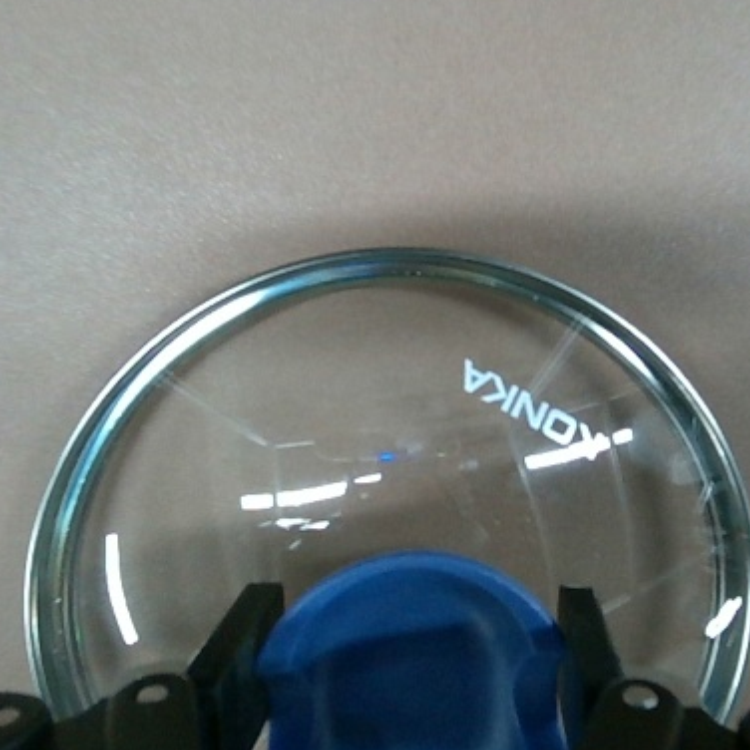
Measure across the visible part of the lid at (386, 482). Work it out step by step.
Real span ≈ 16.1 cm
Edge pixels: (53, 481), (741, 485)
Apparent span = sqrt((741 - 53)^2 + (485 - 481)^2) = 688 px
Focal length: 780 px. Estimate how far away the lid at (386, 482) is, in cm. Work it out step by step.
Distance from the camera = focal length * real span / apparent span = 780 * 16.1 / 688 = 18.3 cm
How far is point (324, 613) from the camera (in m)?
0.13
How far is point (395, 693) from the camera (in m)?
0.14
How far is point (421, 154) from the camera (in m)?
0.19
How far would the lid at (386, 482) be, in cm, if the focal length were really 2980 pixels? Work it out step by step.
Distance from the camera = focal length * real span / apparent span = 2980 * 16.1 / 688 = 69.7 cm
